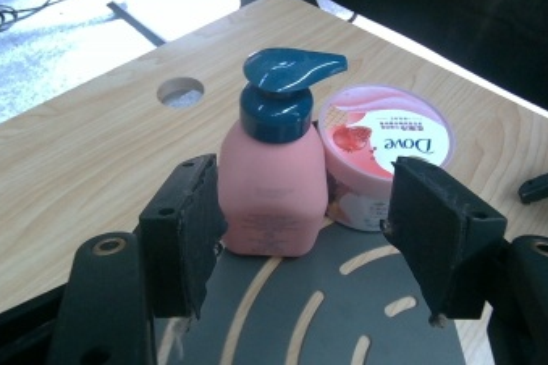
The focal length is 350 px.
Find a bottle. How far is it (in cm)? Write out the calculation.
Pixel: (272, 163)
Endpoints: (221, 145), (323, 159)
Span in the image = √((323 - 221)² + (159 - 145)²) = 103 px
Physical span ≈ 6.0 cm
Distance = focal length · physical span / span in the image = 350 · 6.0 / 103 = 20.4 cm
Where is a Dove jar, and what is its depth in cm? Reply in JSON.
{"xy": [380, 125], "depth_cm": 25.0}
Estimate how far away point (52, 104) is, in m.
0.355
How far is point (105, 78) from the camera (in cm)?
38.3
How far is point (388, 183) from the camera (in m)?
0.224
